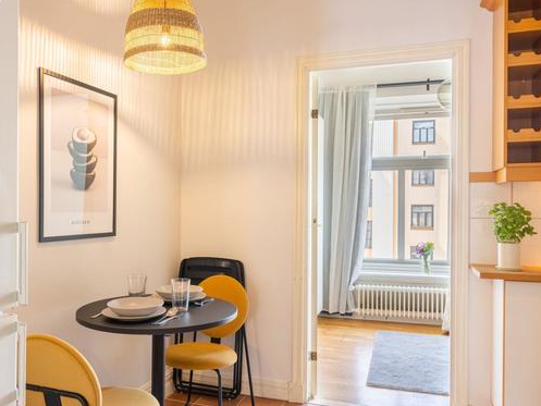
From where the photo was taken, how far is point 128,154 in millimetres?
2774

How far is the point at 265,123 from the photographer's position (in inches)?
127

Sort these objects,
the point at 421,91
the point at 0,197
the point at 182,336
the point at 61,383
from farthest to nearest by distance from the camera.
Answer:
the point at 421,91
the point at 182,336
the point at 61,383
the point at 0,197

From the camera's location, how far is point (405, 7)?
2.97m

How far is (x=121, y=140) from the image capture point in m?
2.70

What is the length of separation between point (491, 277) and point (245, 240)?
149 centimetres

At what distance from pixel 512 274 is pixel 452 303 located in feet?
1.63

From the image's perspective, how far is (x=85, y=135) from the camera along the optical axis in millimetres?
2385

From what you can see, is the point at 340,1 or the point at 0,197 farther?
the point at 340,1

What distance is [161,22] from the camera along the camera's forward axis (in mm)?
1937

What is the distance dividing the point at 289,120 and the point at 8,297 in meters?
2.30

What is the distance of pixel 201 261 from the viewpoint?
324cm

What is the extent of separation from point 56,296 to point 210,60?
1925 mm

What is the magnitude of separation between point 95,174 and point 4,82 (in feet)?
4.50

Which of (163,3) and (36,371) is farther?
(163,3)

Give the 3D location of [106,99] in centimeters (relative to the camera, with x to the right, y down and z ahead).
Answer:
(-88, -55, 254)

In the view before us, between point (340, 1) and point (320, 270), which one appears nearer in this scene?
point (340, 1)

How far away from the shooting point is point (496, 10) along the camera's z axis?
9.01 feet

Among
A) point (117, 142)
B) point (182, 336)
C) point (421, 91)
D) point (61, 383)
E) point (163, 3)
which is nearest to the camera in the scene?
point (61, 383)

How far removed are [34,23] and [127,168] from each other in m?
0.94

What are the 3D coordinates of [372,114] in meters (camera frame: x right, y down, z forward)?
(1.10, -0.95, 5.32)

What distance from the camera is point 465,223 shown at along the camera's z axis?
112 inches

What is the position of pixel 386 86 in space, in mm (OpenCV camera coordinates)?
(1273, -1277, 5400)
